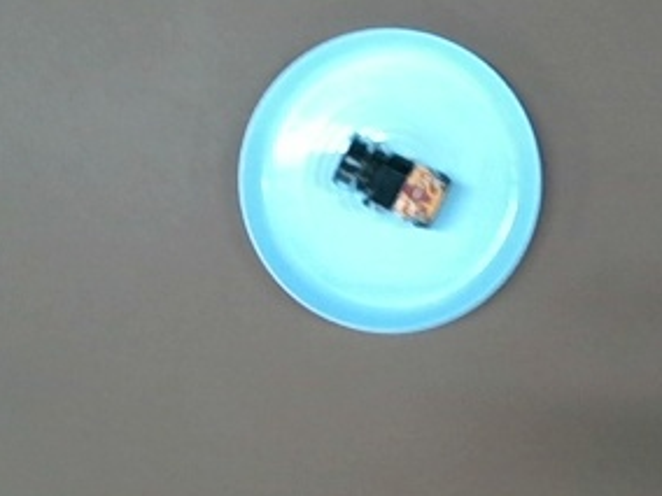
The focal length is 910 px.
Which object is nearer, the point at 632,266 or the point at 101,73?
the point at 632,266

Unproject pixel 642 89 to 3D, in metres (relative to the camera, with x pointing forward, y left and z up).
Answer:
(0.547, -0.192, 0.098)

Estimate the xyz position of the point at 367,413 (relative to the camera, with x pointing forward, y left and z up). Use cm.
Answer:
(58.8, -2.4, -10.8)

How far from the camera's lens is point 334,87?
570mm

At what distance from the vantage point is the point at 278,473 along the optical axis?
1.967 feet

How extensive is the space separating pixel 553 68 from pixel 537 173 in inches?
2.65

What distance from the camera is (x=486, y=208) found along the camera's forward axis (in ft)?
1.83

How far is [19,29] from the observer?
60.8 cm

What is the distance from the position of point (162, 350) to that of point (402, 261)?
0.560 feet

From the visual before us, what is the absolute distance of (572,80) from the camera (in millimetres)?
553

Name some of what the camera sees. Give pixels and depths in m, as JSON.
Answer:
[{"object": "switch", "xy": [392, 182], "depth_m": 0.549}]

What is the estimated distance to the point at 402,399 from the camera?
583 millimetres

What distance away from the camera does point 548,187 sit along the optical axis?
560mm

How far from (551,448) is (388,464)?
107 mm

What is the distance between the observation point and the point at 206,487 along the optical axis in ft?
2.00

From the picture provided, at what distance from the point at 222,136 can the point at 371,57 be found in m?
0.11

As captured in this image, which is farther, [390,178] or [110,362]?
[110,362]
